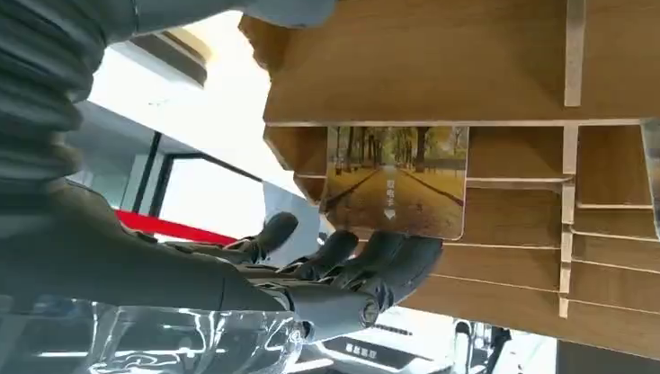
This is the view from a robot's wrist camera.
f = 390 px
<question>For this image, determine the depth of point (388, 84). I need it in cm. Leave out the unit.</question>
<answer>12.2</answer>
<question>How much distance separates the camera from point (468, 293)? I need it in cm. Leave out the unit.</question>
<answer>20.6</answer>
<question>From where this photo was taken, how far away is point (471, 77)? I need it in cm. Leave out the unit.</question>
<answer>11.0</answer>
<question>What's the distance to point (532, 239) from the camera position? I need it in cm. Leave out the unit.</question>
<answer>14.9</answer>
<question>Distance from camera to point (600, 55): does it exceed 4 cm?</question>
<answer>yes</answer>
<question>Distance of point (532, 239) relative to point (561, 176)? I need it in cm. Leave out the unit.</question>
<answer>4.2</answer>
